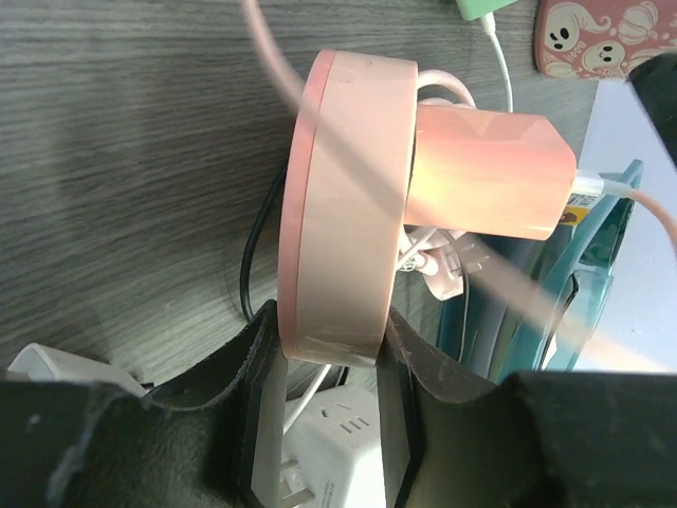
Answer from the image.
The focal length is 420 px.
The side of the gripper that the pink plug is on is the right.
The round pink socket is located 64 millimeters from the end effector's fingertips.
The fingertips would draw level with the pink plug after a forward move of 6 millimeters.
